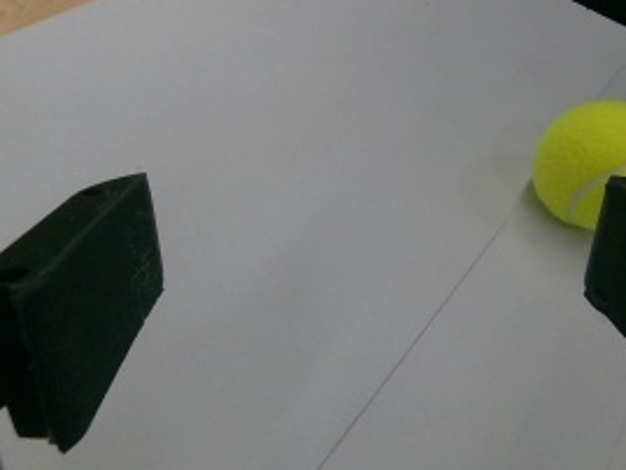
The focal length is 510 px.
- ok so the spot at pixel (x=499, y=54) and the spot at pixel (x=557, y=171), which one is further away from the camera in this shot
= spot at pixel (x=499, y=54)
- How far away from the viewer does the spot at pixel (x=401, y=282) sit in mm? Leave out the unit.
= 238
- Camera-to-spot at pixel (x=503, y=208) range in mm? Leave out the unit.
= 275
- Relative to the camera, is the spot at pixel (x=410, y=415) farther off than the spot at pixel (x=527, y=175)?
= Nope
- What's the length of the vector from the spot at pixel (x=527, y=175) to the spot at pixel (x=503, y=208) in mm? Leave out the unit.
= 35
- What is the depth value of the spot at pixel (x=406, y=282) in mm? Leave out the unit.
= 238
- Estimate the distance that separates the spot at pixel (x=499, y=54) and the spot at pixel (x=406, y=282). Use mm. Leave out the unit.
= 222
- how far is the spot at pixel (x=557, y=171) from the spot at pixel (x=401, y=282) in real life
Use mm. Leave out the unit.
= 97
